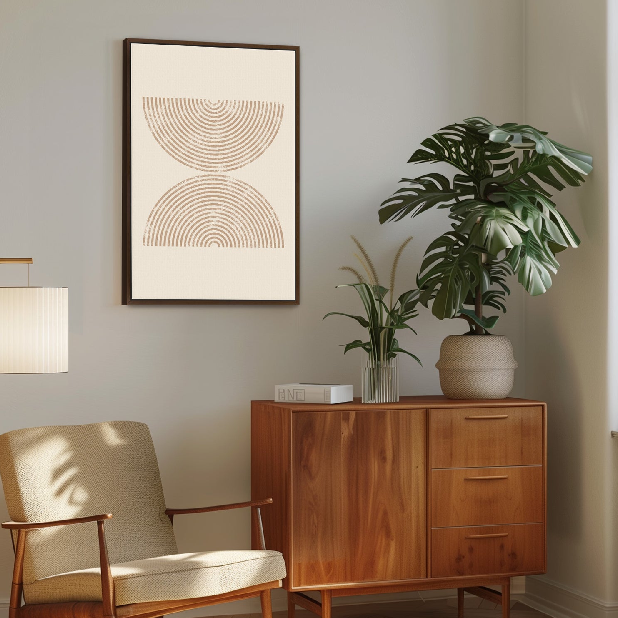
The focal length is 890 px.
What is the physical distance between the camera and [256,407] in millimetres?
3747

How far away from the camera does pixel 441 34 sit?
166 inches

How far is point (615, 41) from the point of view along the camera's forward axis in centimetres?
364

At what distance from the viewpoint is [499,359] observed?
3674 mm

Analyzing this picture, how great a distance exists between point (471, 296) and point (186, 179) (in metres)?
1.34

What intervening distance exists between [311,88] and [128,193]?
961 mm

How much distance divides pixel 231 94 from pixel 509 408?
1816 millimetres

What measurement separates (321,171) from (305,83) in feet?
1.33

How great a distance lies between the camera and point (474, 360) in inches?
144

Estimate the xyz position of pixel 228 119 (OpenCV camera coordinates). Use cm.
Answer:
(-35, -83, 396)

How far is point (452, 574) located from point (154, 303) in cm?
168

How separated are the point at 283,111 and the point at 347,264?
744mm

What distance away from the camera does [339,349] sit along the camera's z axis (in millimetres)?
4081

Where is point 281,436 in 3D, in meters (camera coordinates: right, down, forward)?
(-0.11, 0.49, 3.40)

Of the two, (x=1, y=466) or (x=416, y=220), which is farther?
(x=416, y=220)

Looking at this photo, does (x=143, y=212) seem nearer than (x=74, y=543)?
No

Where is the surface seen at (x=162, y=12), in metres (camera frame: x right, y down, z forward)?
(-0.64, -1.29, 3.92)

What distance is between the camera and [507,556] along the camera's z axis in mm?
3498

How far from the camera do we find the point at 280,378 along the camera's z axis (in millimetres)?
4008

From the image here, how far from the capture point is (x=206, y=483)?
3922mm

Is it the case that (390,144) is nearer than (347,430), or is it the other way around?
(347,430)
